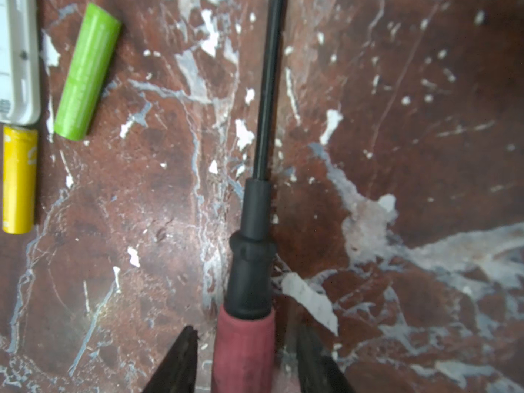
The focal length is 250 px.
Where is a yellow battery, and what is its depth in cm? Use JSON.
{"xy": [20, 138], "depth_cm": 10.0}
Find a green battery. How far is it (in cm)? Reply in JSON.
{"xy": [99, 32], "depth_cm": 8.1}
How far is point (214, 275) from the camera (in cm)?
10.0
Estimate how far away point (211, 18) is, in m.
0.08
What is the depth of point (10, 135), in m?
0.10
